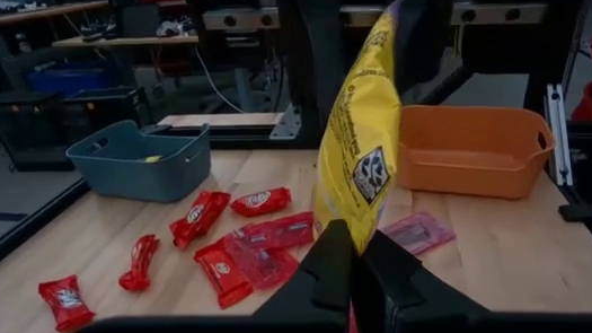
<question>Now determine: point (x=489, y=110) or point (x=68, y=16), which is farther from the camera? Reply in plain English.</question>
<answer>Ranking point (x=489, y=110) and point (x=68, y=16) by depth, the farther comes out as point (x=68, y=16).</answer>
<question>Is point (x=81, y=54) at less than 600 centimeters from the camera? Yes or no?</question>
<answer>yes</answer>
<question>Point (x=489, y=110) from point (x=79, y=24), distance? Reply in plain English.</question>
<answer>The distance of point (x=489, y=110) from point (x=79, y=24) is about 364.4 centimeters.</answer>
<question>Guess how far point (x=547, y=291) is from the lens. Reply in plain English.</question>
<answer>The camera depth at point (x=547, y=291) is 33.9 centimeters.</answer>
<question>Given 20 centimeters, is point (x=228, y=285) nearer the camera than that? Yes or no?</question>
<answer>no</answer>
